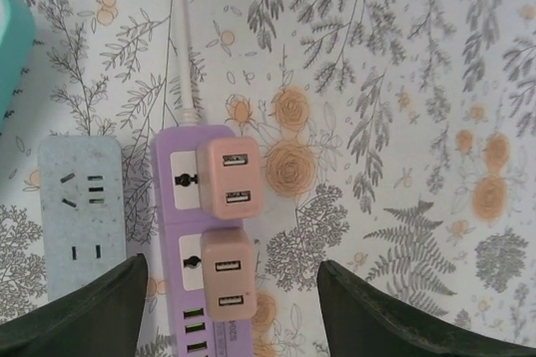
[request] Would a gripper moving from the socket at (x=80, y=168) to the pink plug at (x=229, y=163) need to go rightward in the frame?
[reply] yes
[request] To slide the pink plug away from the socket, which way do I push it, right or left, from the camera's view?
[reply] right
